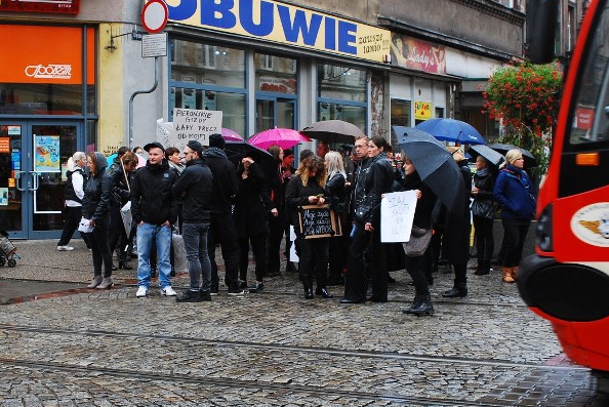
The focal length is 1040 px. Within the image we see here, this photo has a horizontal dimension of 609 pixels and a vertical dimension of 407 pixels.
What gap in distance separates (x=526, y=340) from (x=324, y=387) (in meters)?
2.55

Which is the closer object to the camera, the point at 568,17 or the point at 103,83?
the point at 103,83

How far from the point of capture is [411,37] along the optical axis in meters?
27.9

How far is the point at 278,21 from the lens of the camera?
72.8ft

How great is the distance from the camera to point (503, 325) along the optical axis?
10021 millimetres

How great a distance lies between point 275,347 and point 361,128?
17573 mm

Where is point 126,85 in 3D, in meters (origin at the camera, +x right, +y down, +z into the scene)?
(-3.20, -2.12, 18.63)

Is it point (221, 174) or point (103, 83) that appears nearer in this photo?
point (221, 174)

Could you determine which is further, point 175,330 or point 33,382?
point 175,330

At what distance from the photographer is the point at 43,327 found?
9.81m

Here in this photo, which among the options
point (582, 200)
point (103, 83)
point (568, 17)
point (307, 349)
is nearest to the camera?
point (582, 200)

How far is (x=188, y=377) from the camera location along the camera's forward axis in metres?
7.58

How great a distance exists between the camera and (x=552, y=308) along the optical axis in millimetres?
6448

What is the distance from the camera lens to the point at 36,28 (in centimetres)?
1833

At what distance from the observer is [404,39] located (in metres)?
27.5

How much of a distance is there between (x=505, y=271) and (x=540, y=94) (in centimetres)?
767

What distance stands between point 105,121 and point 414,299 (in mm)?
9453

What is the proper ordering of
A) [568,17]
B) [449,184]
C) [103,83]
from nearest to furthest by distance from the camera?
[449,184], [103,83], [568,17]

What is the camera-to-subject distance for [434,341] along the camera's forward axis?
9092 mm

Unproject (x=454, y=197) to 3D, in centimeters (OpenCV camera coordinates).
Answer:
(153, -6, 1068)

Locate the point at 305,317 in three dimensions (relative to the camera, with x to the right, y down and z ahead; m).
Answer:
(0.00, 1.15, 10.54)

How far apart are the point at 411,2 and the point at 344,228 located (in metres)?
16.9

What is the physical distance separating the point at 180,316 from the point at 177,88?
9.86 m
